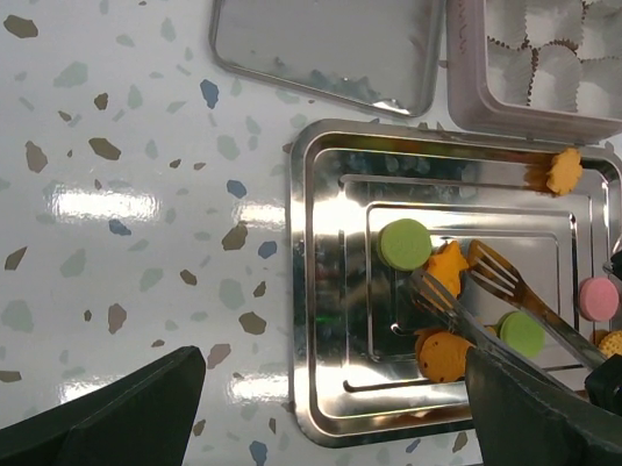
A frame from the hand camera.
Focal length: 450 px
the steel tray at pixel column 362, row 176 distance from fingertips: 25.1 centimeters
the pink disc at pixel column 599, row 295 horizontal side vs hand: Right
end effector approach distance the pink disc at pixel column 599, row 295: 20.2 centimeters
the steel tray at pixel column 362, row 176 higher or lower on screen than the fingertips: Higher
